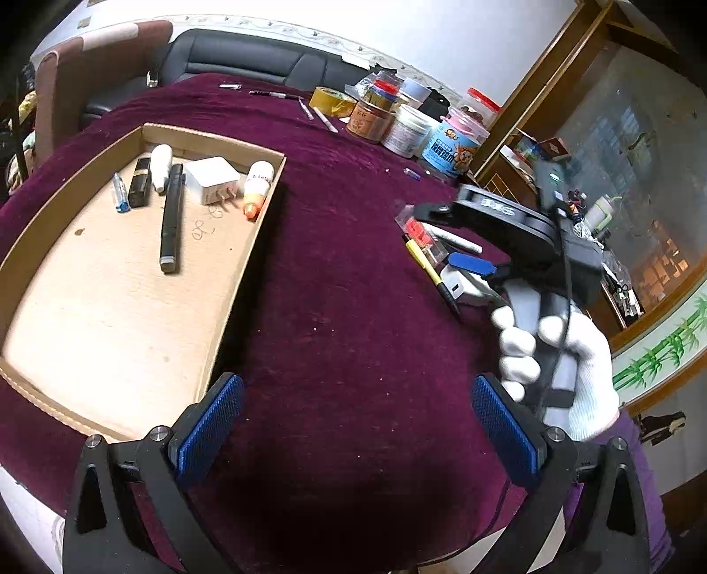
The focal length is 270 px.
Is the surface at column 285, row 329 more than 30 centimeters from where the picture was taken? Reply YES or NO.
NO
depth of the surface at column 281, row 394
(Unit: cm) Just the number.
16.4
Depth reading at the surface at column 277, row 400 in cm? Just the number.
16.0
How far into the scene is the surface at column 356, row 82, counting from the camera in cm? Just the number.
111.7
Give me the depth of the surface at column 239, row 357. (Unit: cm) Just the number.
16.5
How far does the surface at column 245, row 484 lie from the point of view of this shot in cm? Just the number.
12.1
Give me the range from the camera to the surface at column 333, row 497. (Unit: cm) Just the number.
13.7
